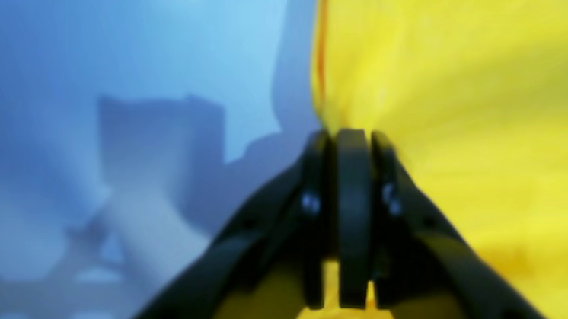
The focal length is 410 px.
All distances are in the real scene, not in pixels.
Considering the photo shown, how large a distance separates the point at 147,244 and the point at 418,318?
12.0 cm

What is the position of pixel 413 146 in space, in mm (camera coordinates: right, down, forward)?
(46, -5, 141)

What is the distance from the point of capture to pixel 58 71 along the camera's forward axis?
0.166 meters

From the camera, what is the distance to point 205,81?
15.5 centimetres

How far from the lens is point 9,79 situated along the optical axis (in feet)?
0.561

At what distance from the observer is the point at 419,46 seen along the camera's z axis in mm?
135

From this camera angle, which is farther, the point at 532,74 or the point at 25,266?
the point at 25,266

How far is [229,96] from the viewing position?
6.04 inches

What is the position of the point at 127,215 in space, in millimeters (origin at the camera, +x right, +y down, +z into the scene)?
(-59, 22, 169)

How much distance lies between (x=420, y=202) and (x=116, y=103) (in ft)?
0.398

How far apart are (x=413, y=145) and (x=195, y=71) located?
0.082 m

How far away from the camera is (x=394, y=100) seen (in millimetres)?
139

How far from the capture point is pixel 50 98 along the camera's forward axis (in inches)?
6.64

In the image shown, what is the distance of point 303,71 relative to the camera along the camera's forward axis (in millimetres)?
145

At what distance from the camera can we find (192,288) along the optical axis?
7.0cm

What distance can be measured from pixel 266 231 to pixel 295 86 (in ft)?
0.249

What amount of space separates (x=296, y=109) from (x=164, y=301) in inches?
3.66

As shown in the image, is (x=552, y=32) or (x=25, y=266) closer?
(x=552, y=32)

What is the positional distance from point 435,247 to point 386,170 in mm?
27

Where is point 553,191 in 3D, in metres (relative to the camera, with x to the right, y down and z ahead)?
(0.098, 0.011, 0.137)
